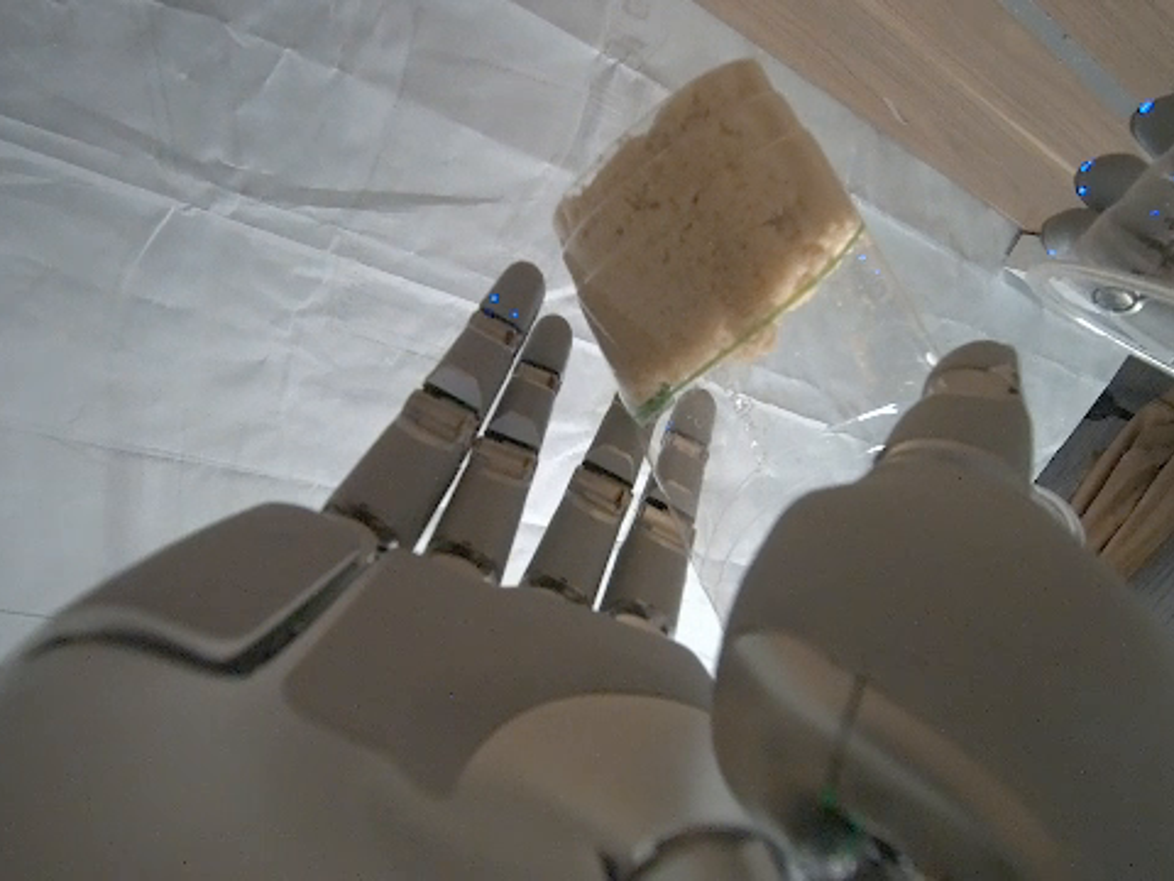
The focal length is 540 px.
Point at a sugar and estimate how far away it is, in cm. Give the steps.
Location: (708, 223)
Edges: (623, 143), (764, 331)
Size in pixels = sqrt((764 - 623)^2 + (331 - 143)^2) = 235 px
Physical size ≈ 4.7 cm
Depth = focal length * physical size / size in pixels = 540 * 4.7 / 235 = 10.8 cm
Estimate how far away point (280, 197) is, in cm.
50.2
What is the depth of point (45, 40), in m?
0.423
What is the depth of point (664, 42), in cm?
52.5
